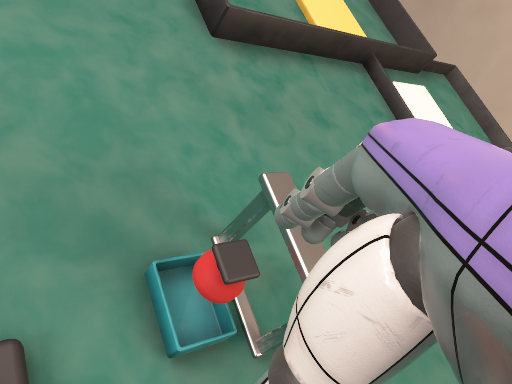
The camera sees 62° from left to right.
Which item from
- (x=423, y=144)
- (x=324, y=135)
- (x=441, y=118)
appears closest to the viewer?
(x=423, y=144)

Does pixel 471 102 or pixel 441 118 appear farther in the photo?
pixel 471 102

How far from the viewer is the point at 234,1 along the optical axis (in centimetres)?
68.3

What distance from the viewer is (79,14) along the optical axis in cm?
49.1

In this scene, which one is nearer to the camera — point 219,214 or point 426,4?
point 219,214

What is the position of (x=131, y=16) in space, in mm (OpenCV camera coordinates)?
(-157, -222, 535)

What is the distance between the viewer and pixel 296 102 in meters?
0.618

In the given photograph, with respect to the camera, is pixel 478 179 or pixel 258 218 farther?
pixel 258 218

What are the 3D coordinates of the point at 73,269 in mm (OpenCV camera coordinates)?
(-144, 61, 336)

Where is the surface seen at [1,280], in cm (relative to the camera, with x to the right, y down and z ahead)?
(-18.4, 6.4, 30.6)

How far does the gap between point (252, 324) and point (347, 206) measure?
0.720 feet

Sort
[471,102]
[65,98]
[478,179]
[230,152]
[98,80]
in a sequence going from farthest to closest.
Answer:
[471,102] > [230,152] > [98,80] > [65,98] > [478,179]

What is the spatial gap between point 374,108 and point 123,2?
428mm

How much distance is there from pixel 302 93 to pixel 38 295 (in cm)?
45.8

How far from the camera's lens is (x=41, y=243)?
0.334 m

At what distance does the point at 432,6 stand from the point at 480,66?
52.1 cm

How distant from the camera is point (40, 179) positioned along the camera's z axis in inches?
14.23

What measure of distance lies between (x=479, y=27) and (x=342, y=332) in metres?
2.855

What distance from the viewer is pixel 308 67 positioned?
2.263ft

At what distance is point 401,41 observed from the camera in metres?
0.934

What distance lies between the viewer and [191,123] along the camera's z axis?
48.8 cm

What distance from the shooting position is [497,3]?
236.5 cm

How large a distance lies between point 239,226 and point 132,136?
0.151 metres
